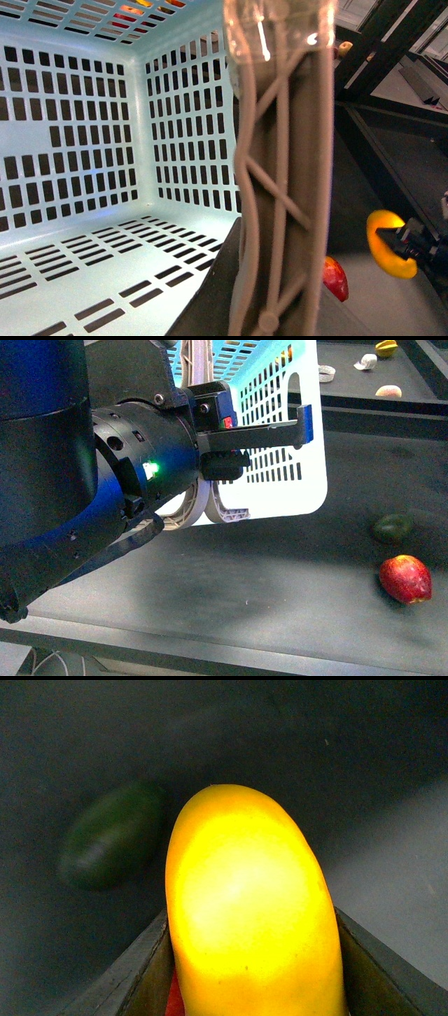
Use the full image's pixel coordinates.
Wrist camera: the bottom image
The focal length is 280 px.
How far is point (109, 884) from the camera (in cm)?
22.2
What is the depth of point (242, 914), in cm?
7.2
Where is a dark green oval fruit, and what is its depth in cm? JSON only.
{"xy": [112, 844], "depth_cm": 20.8}
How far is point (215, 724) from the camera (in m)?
0.270
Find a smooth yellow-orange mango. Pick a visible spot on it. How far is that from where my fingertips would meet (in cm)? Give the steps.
Where the fingertips would meet: pixel (246, 913), depth ≈ 10.0 cm
Smooth yellow-orange mango: pixel (245, 905), depth ≈ 7.2 cm
Forward = object depth − fingertip depth = 7.2 − 10.0 = -2.8 cm
Right of the fingertips ≈ -0.2 cm
Down from the fingertips ≈ -0.9 cm
Straight-line distance = √(forward² + right² + down²) = √((-2.8)² + (-0.2)² + (-0.9)²) = 2.9 cm
